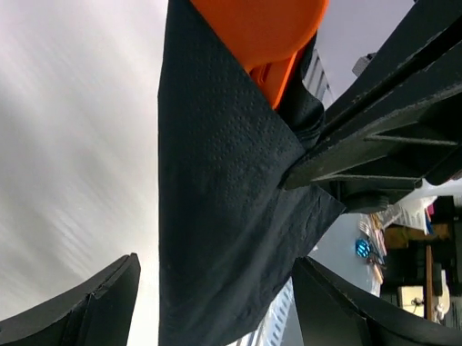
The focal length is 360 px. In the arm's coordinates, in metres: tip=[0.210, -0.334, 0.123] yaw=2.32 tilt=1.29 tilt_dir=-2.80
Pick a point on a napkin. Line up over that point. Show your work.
Napkin: at (222, 200)
Where the gripper would land: (207, 263)
Error right in the image ≈ -0.015 m, after correcting for the viewing angle (in raw pixels, the point is right of the landing spot)
Error up in the image ≈ 0.022 m
Image right, in the arm's axes = (cos(yaw), sin(yaw)) = (cos(2.32), sin(2.32)) = (-0.681, 0.732)
Image up, in the arm's axes = (-sin(yaw), cos(yaw)) = (-0.732, -0.681)
Move = error right · image right + error up · image up = -0.015 · (-0.681, 0.732) + 0.022 · (-0.732, -0.681) = (-0.006, -0.026) m
Target = tip + move = (0.210, -0.334) + (-0.006, -0.026) = (0.204, -0.360) m
Distance to move = √((-0.006)² + (-0.026)²) = 0.027 m
Already lined up (within 0.02 m)? 0.027 ≥ 0.02, so no
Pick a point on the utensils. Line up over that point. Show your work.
Utensils: at (263, 32)
Where the gripper would land: (207, 263)
Error right in the image ≈ -0.047 m, after correcting for the viewing angle (in raw pixels, the point is right of the landing spot)
Error up in the image ≈ 0.055 m
Image right, in the arm's axes = (cos(yaw), sin(yaw)) = (cos(2.32), sin(2.32)) = (-0.681, 0.732)
Image up, in the arm's axes = (-sin(yaw), cos(yaw)) = (-0.732, -0.681)
Move = error right · image right + error up · image up = -0.047 · (-0.681, 0.732) + 0.055 · (-0.732, -0.681) = (-0.008, -0.072) m
Target = tip + move = (0.210, -0.334) + (-0.008, -0.072) = (0.202, -0.406) m
Distance to move = √((-0.008)² + (-0.072)²) = 0.072 m
Already lined up (within 0.02 m)? 0.072 ≥ 0.02, so no
